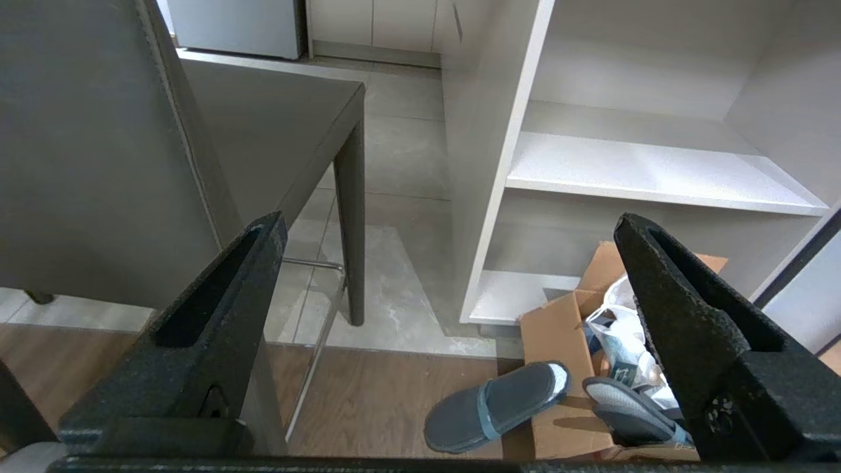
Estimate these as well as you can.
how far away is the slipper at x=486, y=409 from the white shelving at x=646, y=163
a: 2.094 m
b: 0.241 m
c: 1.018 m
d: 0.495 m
d: 0.495 m
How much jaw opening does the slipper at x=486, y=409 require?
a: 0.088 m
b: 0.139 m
a: 0.088 m
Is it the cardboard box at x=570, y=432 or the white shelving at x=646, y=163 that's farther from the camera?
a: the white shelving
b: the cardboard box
a: the white shelving
